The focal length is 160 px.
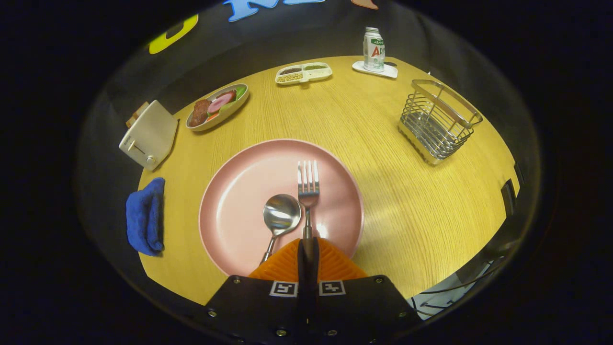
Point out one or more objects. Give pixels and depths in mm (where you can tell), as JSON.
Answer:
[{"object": "pink plate", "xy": [239, 191], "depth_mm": 203}, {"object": "spoon", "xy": [281, 214], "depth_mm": 175}, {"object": "round wooden table", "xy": [364, 124], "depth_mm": 234}, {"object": "toaster", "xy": [148, 134]}, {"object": "wire cutlery holder", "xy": [437, 121]}, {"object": "divided tray", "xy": [302, 73], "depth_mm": 344}]

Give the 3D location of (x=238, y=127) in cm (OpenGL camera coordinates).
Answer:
(-14.8, 12.4, -29.4)

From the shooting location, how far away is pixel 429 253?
0.129 metres

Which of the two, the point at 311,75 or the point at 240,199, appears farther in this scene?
the point at 311,75

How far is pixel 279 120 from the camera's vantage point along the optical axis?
0.915ft

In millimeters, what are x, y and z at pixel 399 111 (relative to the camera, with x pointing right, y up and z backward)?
(172, 147, -236)

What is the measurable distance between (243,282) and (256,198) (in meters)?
0.144

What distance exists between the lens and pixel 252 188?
20.4 cm

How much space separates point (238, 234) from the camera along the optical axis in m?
0.177

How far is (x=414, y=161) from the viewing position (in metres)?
0.187

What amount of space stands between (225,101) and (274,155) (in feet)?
0.859

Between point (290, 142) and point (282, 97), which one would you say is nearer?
point (290, 142)

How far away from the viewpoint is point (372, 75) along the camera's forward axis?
313 millimetres

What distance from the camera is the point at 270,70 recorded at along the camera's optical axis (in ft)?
1.452

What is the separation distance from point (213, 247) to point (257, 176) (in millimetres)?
129

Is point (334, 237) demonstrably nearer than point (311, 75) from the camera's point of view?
Yes

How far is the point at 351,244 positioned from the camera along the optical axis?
5.50 inches

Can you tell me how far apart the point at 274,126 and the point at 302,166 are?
0.131 meters
